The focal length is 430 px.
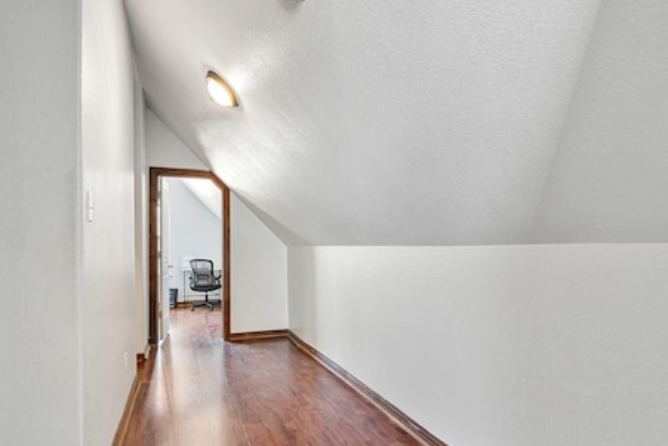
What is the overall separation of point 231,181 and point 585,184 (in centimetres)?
355

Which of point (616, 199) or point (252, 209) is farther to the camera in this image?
point (252, 209)

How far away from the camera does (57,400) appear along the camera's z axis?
1.49m

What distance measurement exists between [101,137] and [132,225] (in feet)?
4.65

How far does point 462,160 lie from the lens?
1446 millimetres

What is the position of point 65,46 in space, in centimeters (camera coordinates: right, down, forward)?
(-90, -59, 158)

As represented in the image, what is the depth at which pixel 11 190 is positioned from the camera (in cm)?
151

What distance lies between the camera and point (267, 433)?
7.78 feet

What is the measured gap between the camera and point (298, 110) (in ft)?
6.87

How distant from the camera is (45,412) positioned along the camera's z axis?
1480 millimetres

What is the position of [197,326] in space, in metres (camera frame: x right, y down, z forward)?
(-1.78, 1.38, 5.78)

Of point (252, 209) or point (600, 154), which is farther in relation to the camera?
point (252, 209)

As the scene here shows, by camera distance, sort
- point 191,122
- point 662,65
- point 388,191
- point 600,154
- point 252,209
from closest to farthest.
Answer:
1. point 662,65
2. point 600,154
3. point 388,191
4. point 191,122
5. point 252,209

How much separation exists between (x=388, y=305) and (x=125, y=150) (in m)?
1.89

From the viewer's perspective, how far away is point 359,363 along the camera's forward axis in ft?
9.97

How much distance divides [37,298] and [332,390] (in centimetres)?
207

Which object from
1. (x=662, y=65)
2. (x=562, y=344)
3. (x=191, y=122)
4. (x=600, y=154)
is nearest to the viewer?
(x=662, y=65)

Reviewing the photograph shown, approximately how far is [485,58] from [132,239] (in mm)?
2797

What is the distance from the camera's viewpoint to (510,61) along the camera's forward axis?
109cm

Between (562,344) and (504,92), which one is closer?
(504,92)

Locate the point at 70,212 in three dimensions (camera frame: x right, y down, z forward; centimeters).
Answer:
(-88, -3, 154)

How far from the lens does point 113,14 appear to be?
243cm

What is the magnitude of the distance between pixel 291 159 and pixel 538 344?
5.57ft
